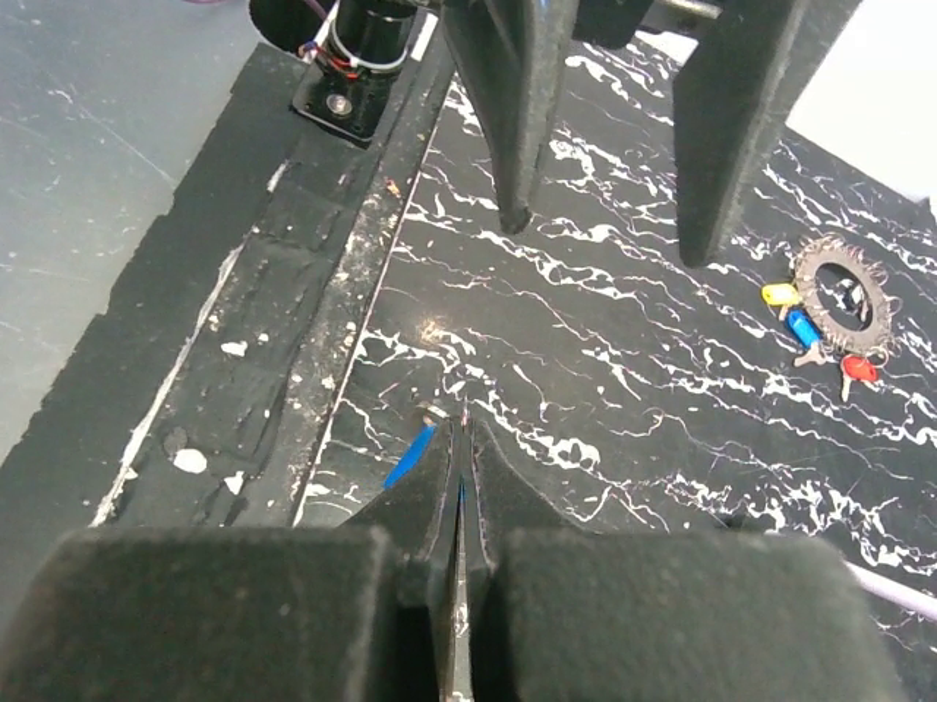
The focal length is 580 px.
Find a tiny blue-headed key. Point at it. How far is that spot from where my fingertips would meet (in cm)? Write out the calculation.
Where the fingertips would meet: pixel (463, 433), depth ≈ 14.9 cm
Tiny blue-headed key: pixel (798, 322), depth ≈ 59.3 cm
Ahead = object depth − fingertip depth = 59.3 − 14.9 = 44.4 cm
Right of the fingertips ≈ 34.4 cm
Down from the fingertips ≈ -5.6 cm
Straight-line distance = √(ahead² + right² + down²) = √(44.4² + 34.4² + (-5.6)²) = 56.4 cm
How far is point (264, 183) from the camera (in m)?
0.42
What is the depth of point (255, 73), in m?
0.46
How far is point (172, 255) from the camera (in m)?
0.38
